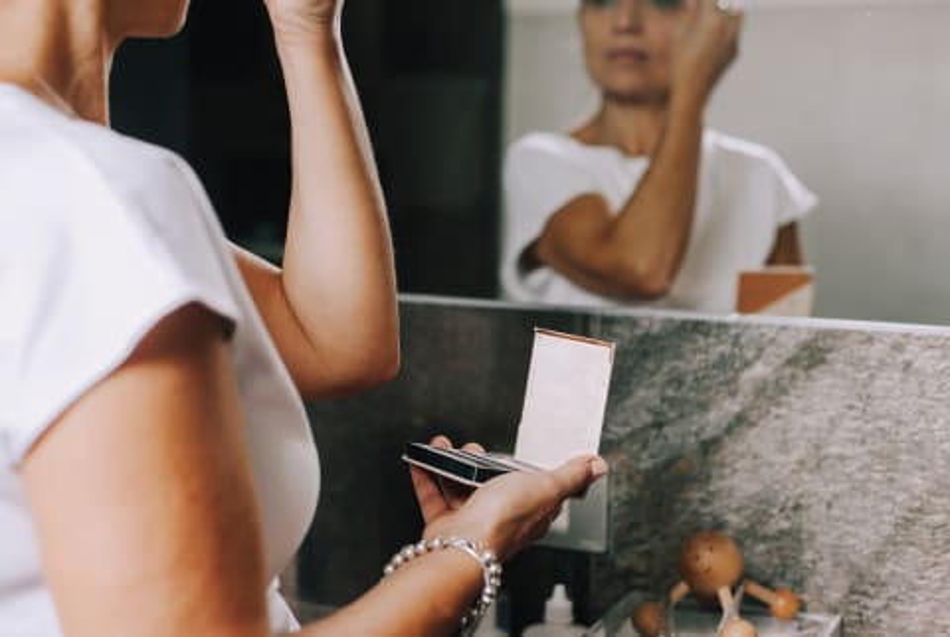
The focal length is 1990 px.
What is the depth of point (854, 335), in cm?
168.2
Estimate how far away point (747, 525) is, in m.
1.736
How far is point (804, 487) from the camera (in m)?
1.710
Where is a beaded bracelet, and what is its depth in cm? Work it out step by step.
Pixel: (470, 550)
Opposite edges: (406, 545), (497, 590)
Apparent size = √((497 − 406)² + (590 − 545)²) = 102 px
Actual size ≈ 6.3 cm
Depth = focal length × actual size / apparent size = 1990 × 6.3 / 102 = 122.9 cm
